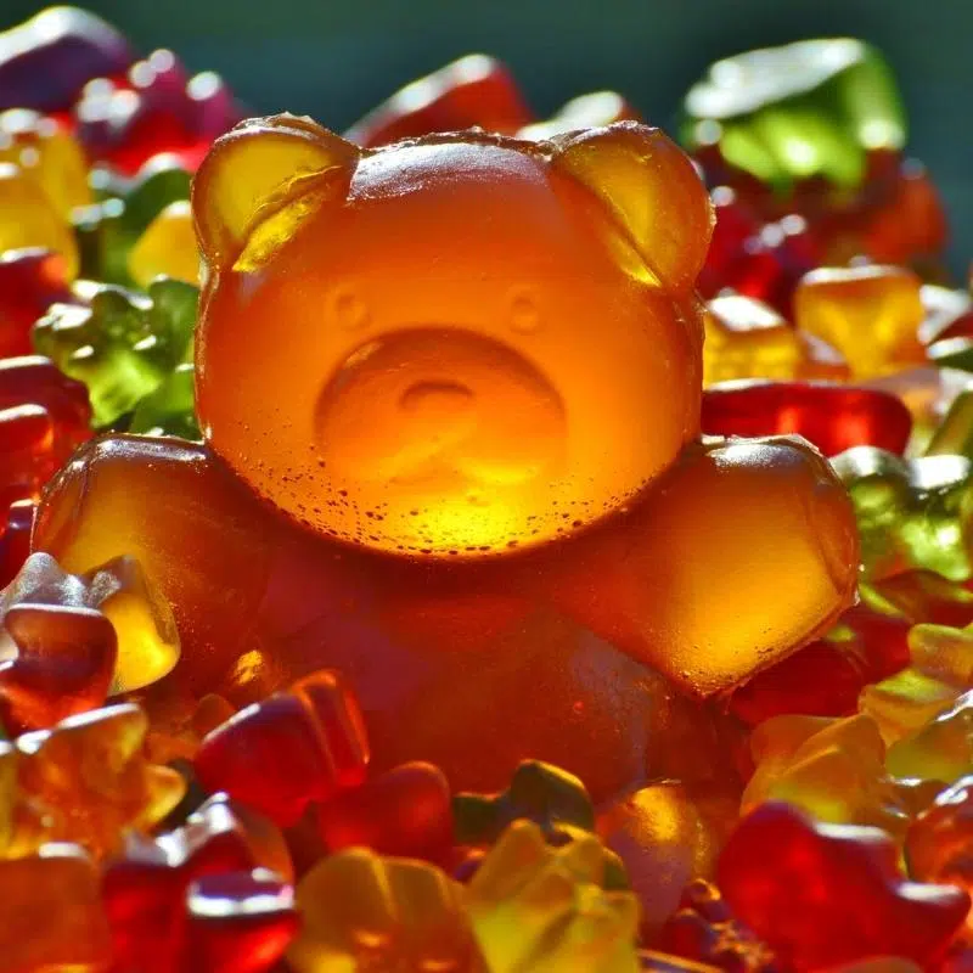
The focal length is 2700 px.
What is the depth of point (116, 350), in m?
0.23
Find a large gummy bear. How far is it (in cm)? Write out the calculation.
Location: (466, 456)
Edges: (204, 298), (788, 651)
Size in pixels = √((788 - 204)² + (651 - 298)²) = 682 px
Actual size ≈ 4.7 cm
Depth = focal length · actual size / size in pixels = 2700 · 4.7 / 682 = 18.6 cm
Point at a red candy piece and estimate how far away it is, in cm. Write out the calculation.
Location: (809, 414)
Edges: (704, 404), (911, 423)
Size in pixels = √((911 - 704)² + (423 - 404)²) = 208 px
Actual size ≈ 1.8 cm
Depth = focal length · actual size / size in pixels = 2700 · 1.8 / 208 = 23.4 cm
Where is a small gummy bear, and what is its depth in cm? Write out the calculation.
Location: (288, 748)
Edges: (203, 786), (361, 718)
Size in pixels = √((361 - 203)² + (786 - 718)²) = 172 px
Actual size ≈ 1.1 cm
Depth = focal length · actual size / size in pixels = 2700 · 1.1 / 172 = 17.3 cm
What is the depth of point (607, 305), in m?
0.18
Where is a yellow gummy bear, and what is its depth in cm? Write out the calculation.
Location: (826, 770)
Edges: (751, 744), (901, 799)
Size in pixels = √((901 - 751)² + (799 - 744)²) = 160 px
Actual size ≈ 1.1 cm
Depth = focal length · actual size / size in pixels = 2700 · 1.1 / 160 = 18.6 cm
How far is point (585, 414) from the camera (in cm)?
17.9
